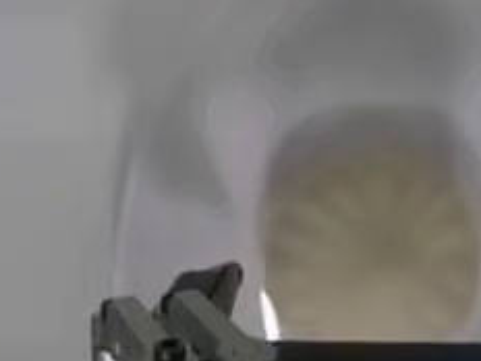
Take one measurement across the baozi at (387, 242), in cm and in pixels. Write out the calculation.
Physical size ≈ 8.4 cm
Endpoints: (262, 242), (479, 242)
Apparent size = 479 - 262 = 217 px
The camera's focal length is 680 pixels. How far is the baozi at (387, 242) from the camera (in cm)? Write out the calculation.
Distance = focal length · physical size / apparent size = 680 · 8.4 / 217 = 26.3 cm
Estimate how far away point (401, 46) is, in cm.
25.8
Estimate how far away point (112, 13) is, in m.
0.259
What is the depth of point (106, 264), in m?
0.258
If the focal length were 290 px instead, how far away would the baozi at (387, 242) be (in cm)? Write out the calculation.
Distance = focal length · physical size / apparent size = 290 · 8.4 / 217 = 11.2 cm
